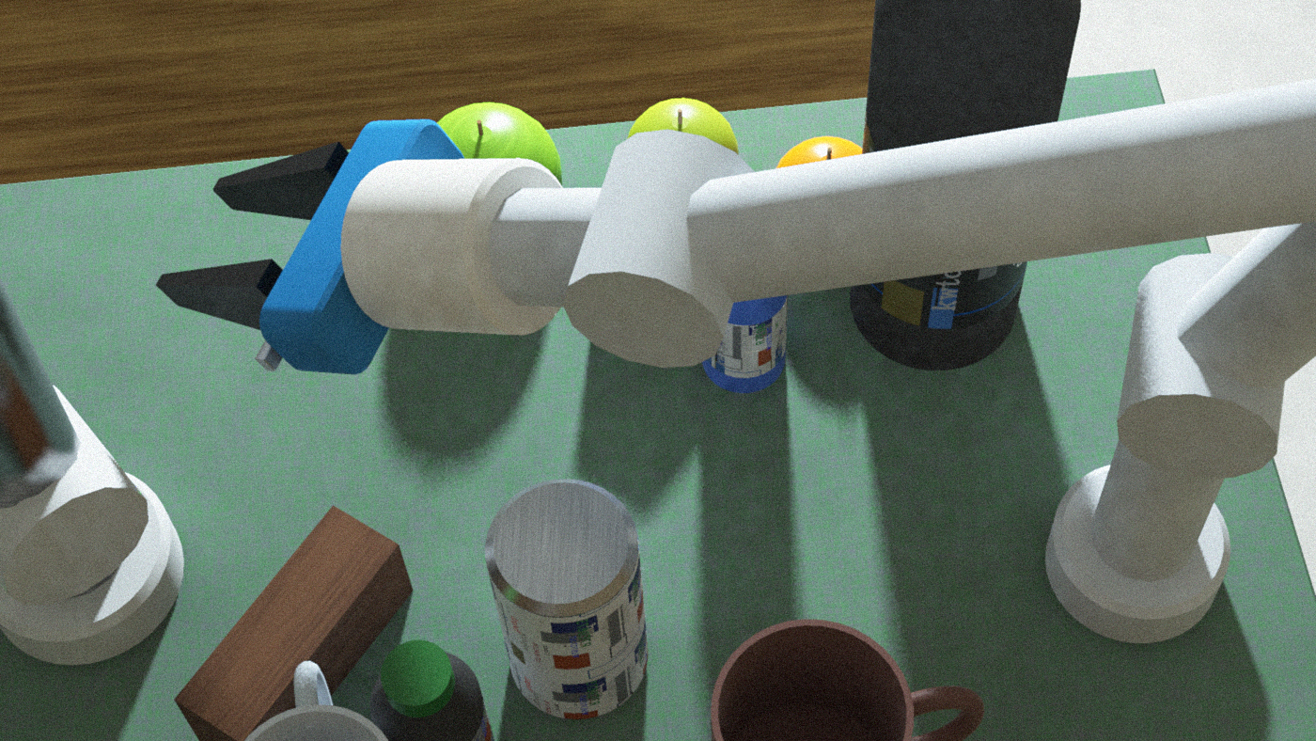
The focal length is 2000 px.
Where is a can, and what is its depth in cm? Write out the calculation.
Location: (569, 597)
Opposite edges: (498, 616), (641, 582)
Size in the image = sqrt((641 - 498)^2 + (616 - 582)^2) = 147 px
True size ≈ 6.4 cm
Depth = focal length * true size / size in the image = 2000 * 6.4 / 147 = 87.1 cm
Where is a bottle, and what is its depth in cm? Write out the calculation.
Location: (428, 697)
Opposite edges: (372, 690), (480, 690)
Size in the image = 480 - 372 = 108 px
True size ≈ 4.6 cm
Depth = focal length * true size / size in the image = 2000 * 4.6 / 108 = 85.2 cm
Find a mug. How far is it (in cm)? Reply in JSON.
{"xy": [827, 690], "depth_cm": 92.1}
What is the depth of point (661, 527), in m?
0.994
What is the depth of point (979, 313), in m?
0.997
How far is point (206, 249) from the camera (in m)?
1.093
